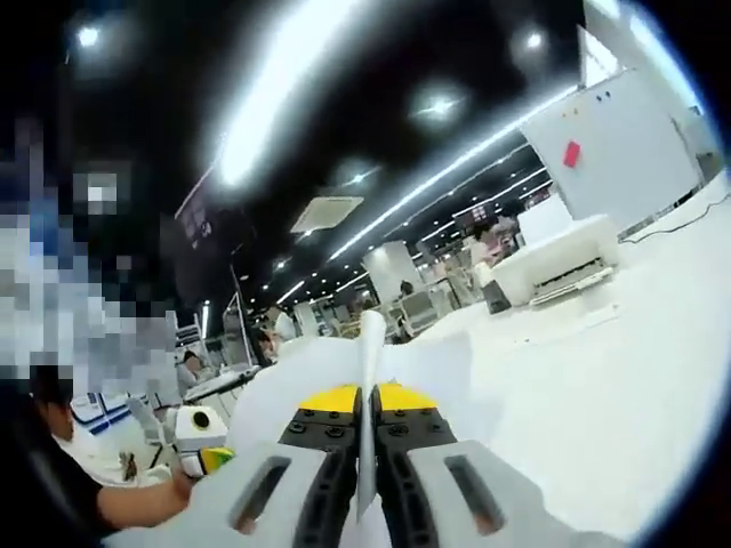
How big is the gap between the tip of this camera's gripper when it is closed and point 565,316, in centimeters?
46.9

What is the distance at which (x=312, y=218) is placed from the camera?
348.1cm

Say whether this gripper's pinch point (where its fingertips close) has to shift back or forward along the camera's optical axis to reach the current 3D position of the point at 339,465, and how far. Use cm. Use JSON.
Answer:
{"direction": "back", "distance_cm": 7.4}

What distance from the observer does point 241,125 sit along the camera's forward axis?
1.48 meters

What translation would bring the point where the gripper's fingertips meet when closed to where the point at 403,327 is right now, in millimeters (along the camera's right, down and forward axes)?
(549, 683, 3389)

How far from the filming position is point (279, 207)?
3.27 metres

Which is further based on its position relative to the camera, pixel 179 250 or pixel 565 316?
pixel 179 250

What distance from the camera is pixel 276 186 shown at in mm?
2829

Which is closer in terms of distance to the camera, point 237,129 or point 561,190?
point 561,190

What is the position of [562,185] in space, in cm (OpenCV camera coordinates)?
(78.6, -37.0, 66.8)

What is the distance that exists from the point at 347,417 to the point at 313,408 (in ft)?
0.05

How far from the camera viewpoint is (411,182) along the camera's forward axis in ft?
13.59

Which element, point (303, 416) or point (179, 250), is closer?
point (303, 416)

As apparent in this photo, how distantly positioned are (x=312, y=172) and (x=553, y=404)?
10.659ft

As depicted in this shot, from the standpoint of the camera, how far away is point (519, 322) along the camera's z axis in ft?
1.68

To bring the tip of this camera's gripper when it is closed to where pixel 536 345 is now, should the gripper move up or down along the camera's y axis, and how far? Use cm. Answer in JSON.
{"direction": "down", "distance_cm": 6.9}

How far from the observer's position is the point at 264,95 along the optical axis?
130.6 centimetres

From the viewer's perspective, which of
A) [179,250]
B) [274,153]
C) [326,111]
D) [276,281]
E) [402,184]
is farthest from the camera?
[276,281]

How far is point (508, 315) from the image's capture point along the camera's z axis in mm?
614

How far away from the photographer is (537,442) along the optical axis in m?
0.14

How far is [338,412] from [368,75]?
2630mm

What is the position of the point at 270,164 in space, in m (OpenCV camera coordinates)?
(-1.121, -1.318, 2.423)

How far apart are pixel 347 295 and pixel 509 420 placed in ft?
16.80

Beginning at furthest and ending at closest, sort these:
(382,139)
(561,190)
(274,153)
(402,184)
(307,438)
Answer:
(402,184), (382,139), (274,153), (561,190), (307,438)

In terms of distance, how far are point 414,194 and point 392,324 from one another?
8.023ft

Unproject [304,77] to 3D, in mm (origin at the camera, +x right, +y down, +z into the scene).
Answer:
(-548, -1780, 1519)

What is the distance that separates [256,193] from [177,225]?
7.441 feet
